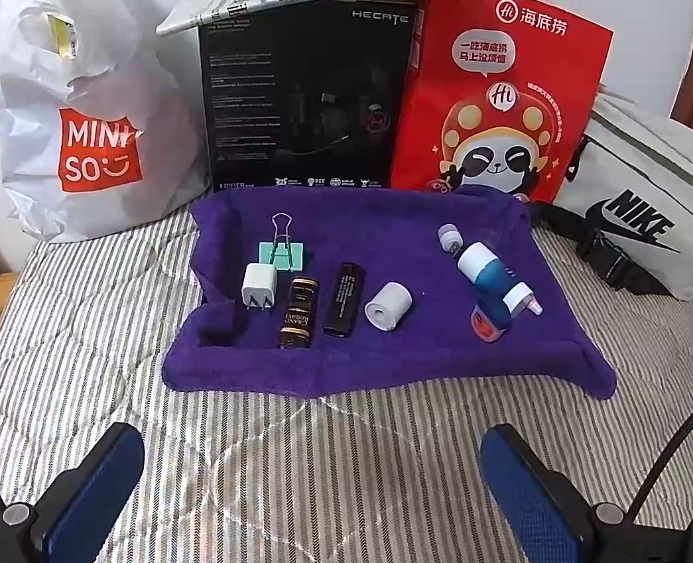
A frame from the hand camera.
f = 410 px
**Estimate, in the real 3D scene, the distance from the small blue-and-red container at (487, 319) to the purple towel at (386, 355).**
~10 cm

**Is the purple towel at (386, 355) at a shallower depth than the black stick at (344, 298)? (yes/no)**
yes

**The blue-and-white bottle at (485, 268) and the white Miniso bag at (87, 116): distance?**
~39 cm

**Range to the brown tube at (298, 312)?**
~34 cm

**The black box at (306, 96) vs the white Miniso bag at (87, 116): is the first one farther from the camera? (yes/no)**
yes

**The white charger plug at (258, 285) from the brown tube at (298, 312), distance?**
~4 cm

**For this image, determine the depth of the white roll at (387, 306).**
~33 cm

